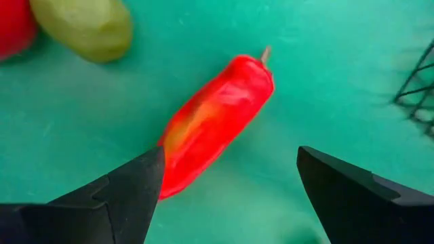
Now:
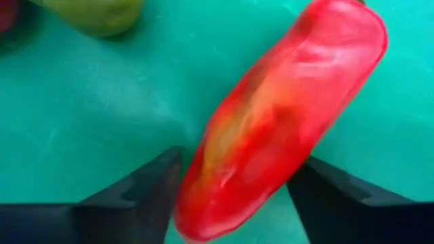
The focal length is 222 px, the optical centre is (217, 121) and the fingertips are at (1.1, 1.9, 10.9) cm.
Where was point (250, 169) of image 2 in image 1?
[191, 154]
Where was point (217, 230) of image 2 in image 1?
[170, 192]
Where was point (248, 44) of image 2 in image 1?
[199, 73]
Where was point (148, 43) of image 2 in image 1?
[130, 67]
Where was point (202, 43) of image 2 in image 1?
[169, 70]
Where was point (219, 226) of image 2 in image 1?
[171, 189]
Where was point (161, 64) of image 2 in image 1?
[139, 82]
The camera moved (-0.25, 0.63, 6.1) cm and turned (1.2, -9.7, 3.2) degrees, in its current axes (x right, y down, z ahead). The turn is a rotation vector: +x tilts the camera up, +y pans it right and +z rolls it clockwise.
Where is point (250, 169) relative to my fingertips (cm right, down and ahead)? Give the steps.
In image 1: (191, 154)
Lens distortion: small
Without the rotation = (191, 154) rotated by (-1.2, 9.7, -3.2) degrees = (231, 159)
Shift in x = 231 − 250 = -19 px
Pixels from centre = 231 − 217 = 14 px
Depth = (focal length × move right − pixels from centre × move ahead) ÷ shift = (222 × (-0.25) − 14 × 6.1) ÷ (-19) = (-55.5 − 85.4) ÷ (-19) = -140.9 ÷ (-19) = 7.4 cm
Right of the camera = (x − centre x) × depth ÷ focal length = (250 − 217) × 7.4 ÷ 222 = 1.1 cm
Down from the camera = (y − centre y) × depth ÷ focal length = (169 − 121) × 7.4 ÷ 222 = 1.6 cm
Offset = (right, down, depth) − fingertips = (1.1, 1.6, 7.4) − (1.1, 1.9, 10.9) = (0.0, -0.3, -3.5) cm
Between the fingers? maybe
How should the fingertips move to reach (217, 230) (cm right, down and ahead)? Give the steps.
In image 1: (170, 192)
Lens distortion: small
Without the rotation = (170, 192) rotated by (-1.2, 9.7, -3.2) degrees = (212, 197)
Shift in y = 197 − 230 = -33 px
Pixels from centre = 197 − 121 = 76 px
Depth = (focal length × move down − pixels from centre × move ahead) ÷ shift = (222 × 0.63 − 76 × 6.1) ÷ (-33) = (139.86 − 463.6) ÷ (-33) = -323.74 ÷ (-33) = 9.8 cm
Right of the camera = (x − centre x) × depth ÷ focal length = (217 − 217) × 9.8 ÷ 222 = 0.0 cm
Down from the camera = (y − centre y) × depth ÷ focal length = (230 − 121) × 9.8 ÷ 222 = 4.8 cm
Offset = (right, down, depth) − fingertips = (0.0, 4.8, 9.8) − (1.1, 1.9, 10.9) = (-1.1, 2.9, -1.1) cm
Between the fingers? no
